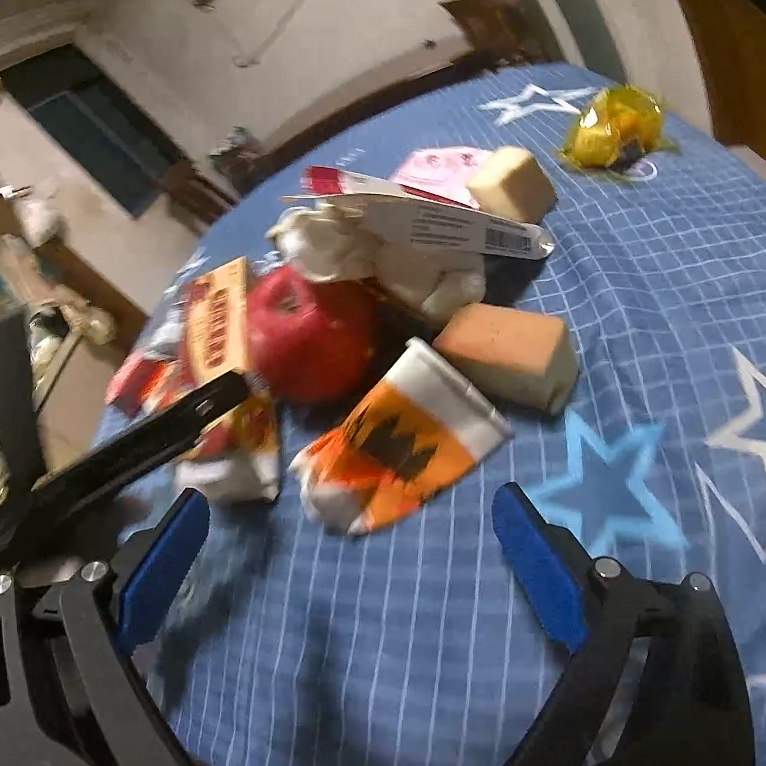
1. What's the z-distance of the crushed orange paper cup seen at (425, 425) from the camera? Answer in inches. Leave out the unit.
6
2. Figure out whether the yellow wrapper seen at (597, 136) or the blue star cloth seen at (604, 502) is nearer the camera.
blue star cloth
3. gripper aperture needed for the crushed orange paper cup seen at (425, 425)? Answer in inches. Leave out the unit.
2
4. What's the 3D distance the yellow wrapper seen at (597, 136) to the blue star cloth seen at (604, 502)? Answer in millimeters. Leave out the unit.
235
